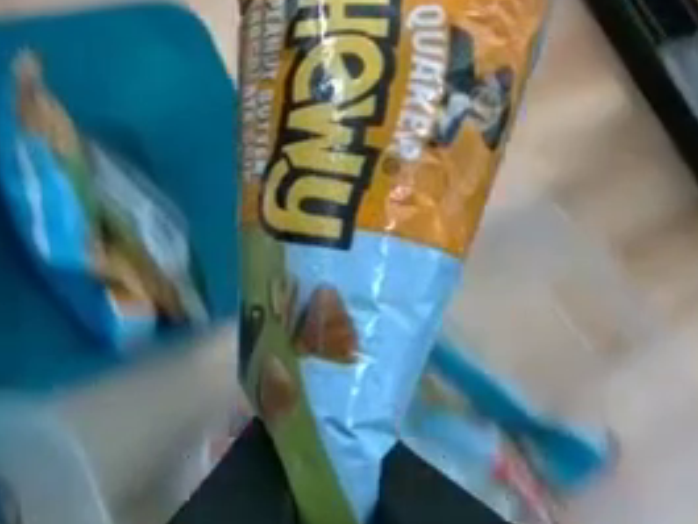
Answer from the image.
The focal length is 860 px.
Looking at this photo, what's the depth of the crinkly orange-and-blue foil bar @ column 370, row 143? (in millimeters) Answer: 85 mm
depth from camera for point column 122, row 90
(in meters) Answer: 0.345 m
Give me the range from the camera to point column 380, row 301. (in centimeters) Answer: 8.3 cm
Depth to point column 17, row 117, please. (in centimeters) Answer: 29.4 cm
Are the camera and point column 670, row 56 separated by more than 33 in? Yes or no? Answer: no
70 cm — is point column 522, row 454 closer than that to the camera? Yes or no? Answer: yes
